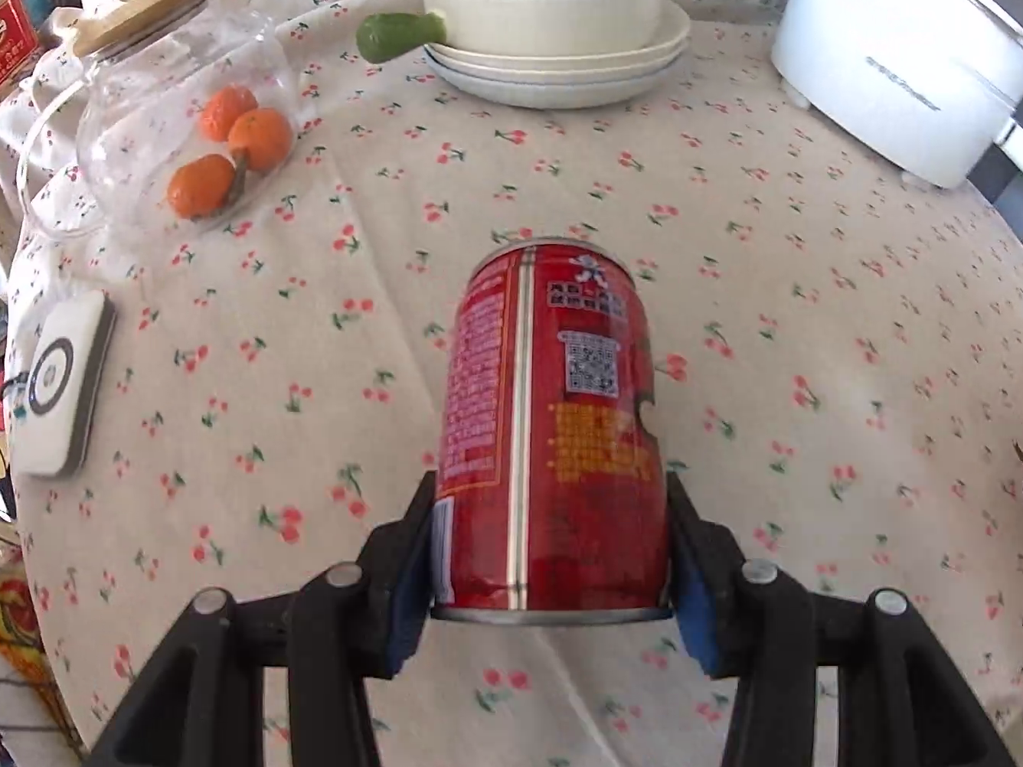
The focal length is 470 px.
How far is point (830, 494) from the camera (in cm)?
16.1
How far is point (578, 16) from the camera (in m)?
0.191
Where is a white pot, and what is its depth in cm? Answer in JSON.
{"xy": [864, 45], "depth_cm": 21.5}
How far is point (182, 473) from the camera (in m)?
0.139
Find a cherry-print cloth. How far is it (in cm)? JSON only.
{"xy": [860, 339], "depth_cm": 18.8}
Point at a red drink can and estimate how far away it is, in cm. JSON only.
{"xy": [550, 512], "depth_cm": 7.8}
